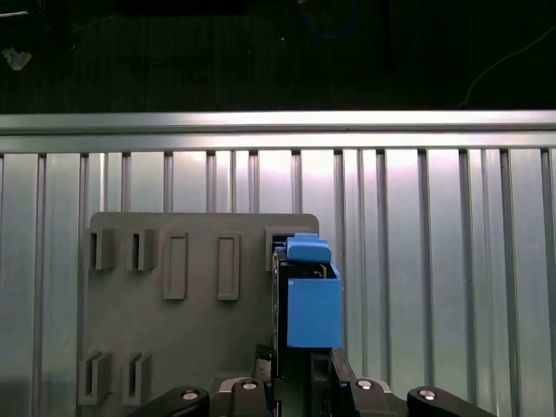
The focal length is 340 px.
Input: Is the blue carrier @ (312, 305) out past 6 centimeters from the camera?
Output: Yes.
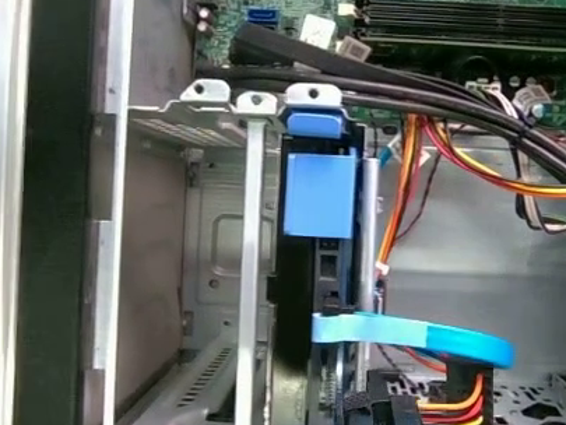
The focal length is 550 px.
Input: Is the surface at (263, 277) out past 40 centimeters from the camera?
Output: No.
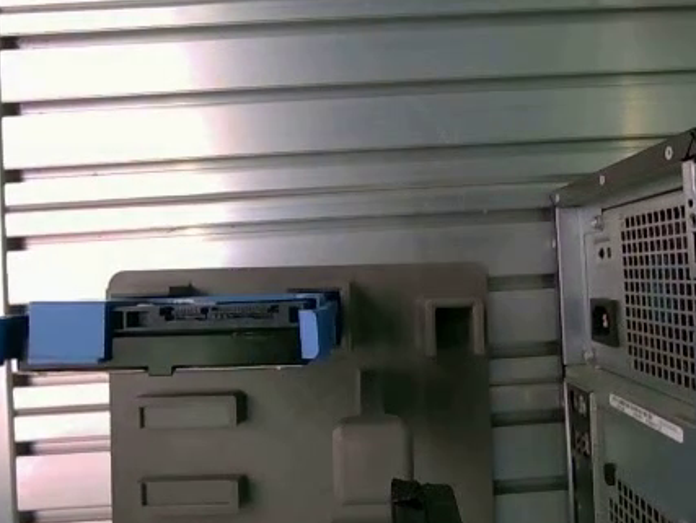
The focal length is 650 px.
Input: Is the slatted table @ (354, 70) out past 50 centimeters from the camera?
Output: No.
